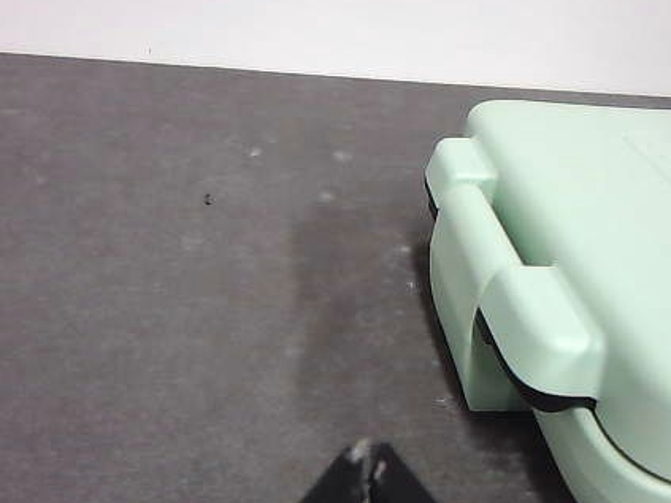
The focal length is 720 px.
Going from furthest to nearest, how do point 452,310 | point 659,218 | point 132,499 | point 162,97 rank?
1. point 162,97
2. point 452,310
3. point 659,218
4. point 132,499

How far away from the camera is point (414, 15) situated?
27.07 inches

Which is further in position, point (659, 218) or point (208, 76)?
point (208, 76)

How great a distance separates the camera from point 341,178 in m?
0.502

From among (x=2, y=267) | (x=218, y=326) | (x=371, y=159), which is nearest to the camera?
(x=218, y=326)

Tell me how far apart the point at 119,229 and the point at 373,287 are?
0.151 meters

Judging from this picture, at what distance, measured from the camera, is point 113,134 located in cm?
53.9

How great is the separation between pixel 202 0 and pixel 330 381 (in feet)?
1.517

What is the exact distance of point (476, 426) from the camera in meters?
0.298

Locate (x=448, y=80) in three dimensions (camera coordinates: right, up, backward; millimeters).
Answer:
(112, 169, -721)

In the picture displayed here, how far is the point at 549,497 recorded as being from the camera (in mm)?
267

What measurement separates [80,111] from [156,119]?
0.058m

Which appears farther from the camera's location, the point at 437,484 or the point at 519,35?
the point at 519,35

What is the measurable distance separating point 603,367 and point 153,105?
1.528 feet

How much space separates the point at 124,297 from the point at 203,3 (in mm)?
391

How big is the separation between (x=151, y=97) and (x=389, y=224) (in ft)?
0.893

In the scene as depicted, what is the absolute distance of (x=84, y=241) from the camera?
1.328ft

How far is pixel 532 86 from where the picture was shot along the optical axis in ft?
2.395

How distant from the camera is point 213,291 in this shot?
14.64 inches

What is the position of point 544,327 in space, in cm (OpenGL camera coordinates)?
(6.7, -2.5, -22.9)

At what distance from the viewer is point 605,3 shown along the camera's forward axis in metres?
0.695

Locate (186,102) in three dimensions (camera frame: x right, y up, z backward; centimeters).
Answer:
(-12.2, 12.2, -60.9)
